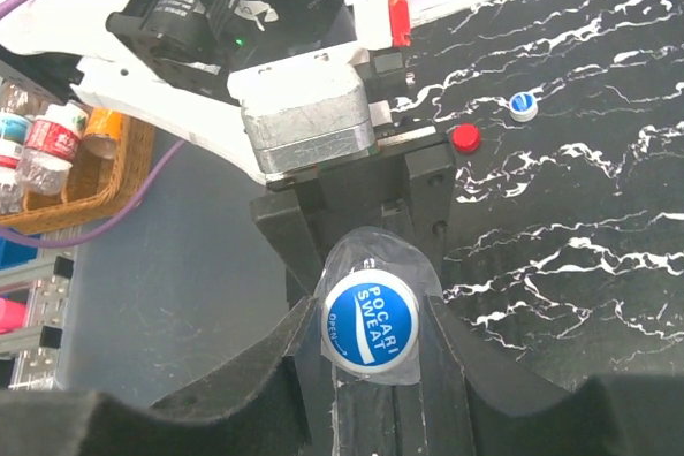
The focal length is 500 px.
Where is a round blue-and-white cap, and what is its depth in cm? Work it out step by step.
Location: (369, 317)
Opposite edges: (370, 270), (370, 373)
Size in pixels = 373 - 270 = 103 px
Real size ≈ 2.9 cm
Distance from the camera = focal length * real size / size in pixels = 500 * 2.9 / 103 = 14.1 cm
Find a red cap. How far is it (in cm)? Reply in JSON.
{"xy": [468, 138], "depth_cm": 57.7}
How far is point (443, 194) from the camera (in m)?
0.231
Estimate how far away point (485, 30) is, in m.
0.637
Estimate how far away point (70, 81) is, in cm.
44.5
